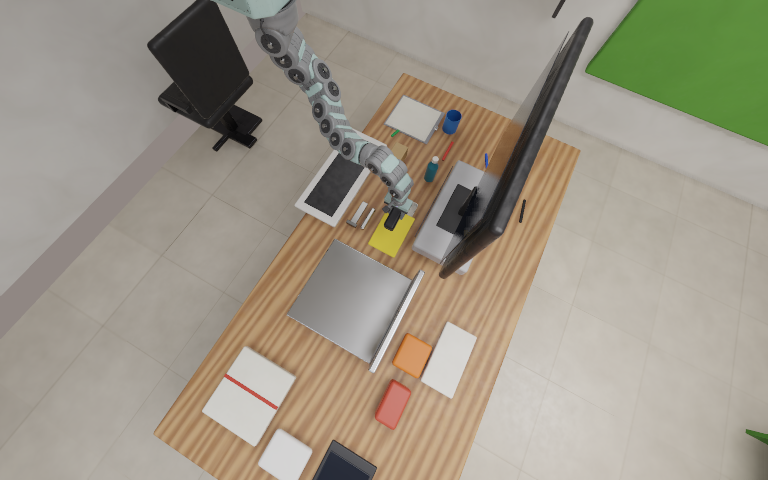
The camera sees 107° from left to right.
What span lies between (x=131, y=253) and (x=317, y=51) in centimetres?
254.9

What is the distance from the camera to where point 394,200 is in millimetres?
1087

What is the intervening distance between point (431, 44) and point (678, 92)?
1990mm

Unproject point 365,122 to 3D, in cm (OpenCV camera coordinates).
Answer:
(-17.6, -111.7, 269.9)

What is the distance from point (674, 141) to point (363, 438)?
3313mm

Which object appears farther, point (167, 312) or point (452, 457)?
point (167, 312)

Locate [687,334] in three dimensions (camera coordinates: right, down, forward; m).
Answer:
(2.322, 0.723, 2.173)

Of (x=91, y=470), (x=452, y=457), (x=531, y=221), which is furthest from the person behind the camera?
(x=91, y=470)

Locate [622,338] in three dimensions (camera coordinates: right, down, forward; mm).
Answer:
(1803, 745, 2147)

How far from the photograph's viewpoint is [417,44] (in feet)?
9.253

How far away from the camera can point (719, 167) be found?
7.979 feet

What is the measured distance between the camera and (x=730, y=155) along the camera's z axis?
91.18 inches

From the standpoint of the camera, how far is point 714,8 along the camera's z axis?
164.5 cm

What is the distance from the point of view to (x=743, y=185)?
2.460 metres

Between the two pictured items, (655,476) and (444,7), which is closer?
(655,476)

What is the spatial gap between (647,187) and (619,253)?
75.9 centimetres

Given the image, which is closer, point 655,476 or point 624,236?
point 655,476

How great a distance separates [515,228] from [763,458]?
243.9cm

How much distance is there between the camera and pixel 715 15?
166.6 cm

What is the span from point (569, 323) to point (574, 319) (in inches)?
2.13

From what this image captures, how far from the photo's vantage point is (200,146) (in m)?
2.555

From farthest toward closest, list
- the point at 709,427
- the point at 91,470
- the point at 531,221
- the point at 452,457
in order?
1. the point at 709,427
2. the point at 91,470
3. the point at 531,221
4. the point at 452,457

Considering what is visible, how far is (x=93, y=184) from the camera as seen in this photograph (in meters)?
2.293
